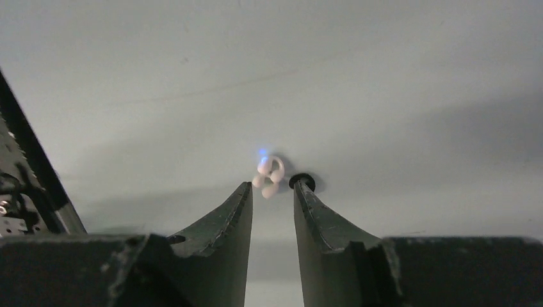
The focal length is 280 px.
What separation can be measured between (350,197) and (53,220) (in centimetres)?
35.6

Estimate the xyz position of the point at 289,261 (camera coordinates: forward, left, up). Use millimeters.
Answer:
(332, -19, -130)

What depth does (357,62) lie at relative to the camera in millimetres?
234

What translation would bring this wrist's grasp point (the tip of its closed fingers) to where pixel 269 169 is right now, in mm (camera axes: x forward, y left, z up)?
(123, 3, 2)

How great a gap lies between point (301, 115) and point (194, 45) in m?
0.113

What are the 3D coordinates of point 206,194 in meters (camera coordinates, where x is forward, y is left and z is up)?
(0.302, 0.074, -0.043)

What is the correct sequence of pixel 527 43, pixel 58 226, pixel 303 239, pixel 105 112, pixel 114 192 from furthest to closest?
pixel 58 226 > pixel 114 192 > pixel 105 112 > pixel 527 43 > pixel 303 239

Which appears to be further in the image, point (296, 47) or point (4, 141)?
point (4, 141)

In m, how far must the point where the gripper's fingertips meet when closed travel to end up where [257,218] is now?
0.170

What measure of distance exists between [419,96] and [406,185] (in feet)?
0.297

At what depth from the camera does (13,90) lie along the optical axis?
10.74 inches

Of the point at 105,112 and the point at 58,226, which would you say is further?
the point at 58,226

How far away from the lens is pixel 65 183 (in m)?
0.314

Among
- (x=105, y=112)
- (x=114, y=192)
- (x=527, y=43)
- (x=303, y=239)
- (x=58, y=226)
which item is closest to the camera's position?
(x=303, y=239)

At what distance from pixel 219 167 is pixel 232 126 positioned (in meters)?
0.048

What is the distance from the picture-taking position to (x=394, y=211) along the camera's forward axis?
29.0 centimetres

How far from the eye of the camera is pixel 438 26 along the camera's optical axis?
21.8 centimetres

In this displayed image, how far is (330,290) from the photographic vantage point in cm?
6.2

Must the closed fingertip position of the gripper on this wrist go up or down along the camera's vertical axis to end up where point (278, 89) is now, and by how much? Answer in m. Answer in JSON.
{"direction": "up", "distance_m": 0.076}

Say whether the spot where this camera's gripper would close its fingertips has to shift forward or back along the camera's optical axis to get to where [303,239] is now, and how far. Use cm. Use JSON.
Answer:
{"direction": "back", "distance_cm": 4.8}

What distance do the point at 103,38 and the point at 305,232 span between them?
0.256 m

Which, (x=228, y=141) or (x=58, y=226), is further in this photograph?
(x=58, y=226)

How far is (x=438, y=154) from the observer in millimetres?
260

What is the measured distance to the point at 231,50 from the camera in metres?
0.239

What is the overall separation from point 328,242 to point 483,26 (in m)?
0.244

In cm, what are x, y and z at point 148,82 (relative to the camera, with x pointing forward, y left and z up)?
(25.7, 11.8, 6.7)

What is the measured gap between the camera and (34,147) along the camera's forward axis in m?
0.302
